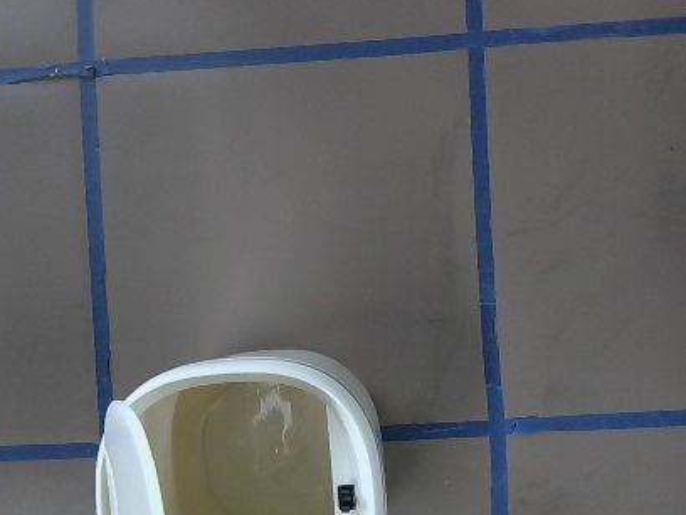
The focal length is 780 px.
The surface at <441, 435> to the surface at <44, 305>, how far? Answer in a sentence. It comes to 262 mm.
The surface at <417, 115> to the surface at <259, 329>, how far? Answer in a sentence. It comes to 164 mm.
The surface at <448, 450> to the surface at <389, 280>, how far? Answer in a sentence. It comes to 111 mm.
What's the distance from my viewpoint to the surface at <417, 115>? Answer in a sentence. It's about 482 mm away.
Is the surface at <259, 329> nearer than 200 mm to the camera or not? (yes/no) No
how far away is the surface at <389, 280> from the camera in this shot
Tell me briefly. About 480 mm.
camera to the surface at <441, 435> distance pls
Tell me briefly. 473 mm.
